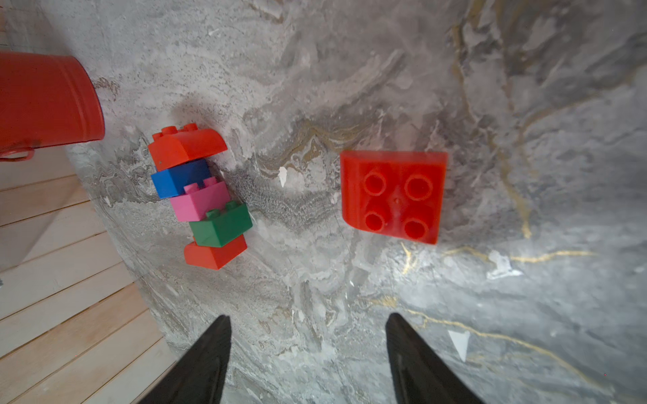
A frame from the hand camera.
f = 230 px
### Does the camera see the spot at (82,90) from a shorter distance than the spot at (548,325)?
nope

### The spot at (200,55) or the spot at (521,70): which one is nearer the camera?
spot at (521,70)

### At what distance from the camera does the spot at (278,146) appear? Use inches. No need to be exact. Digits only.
6

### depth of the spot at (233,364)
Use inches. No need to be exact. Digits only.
12

